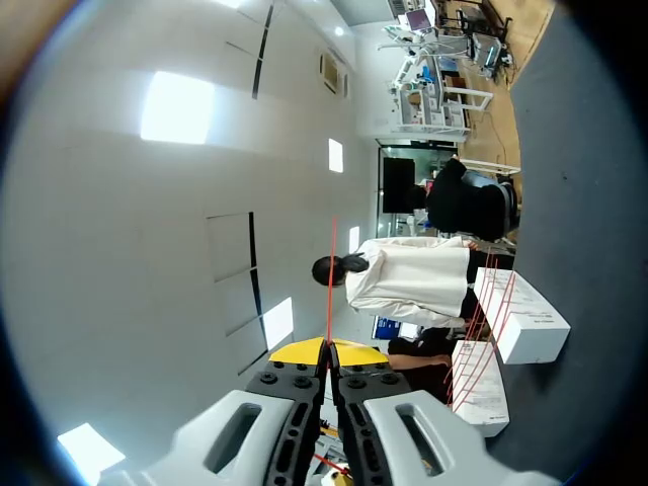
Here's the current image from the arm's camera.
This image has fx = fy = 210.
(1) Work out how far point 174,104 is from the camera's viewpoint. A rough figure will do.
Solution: About 1.0 metres
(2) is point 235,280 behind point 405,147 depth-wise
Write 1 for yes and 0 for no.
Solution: 0
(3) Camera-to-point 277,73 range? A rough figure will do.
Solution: About 1.9 metres
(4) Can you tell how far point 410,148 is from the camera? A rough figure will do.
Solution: About 4.9 metres
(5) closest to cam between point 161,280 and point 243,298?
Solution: Point 161,280
